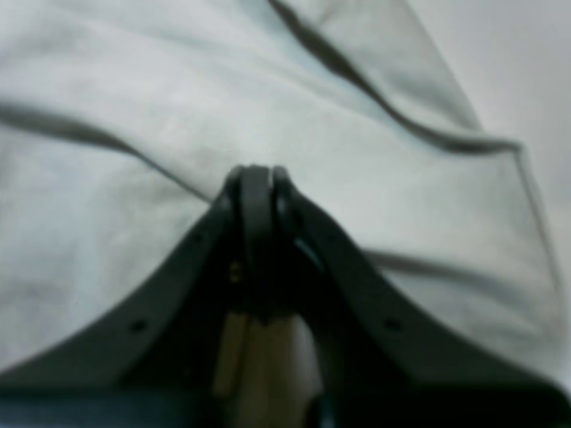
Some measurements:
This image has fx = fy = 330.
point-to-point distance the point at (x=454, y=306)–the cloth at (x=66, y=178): 0.156 m
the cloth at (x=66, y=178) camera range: 0.129 m
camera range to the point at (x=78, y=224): 0.122 m
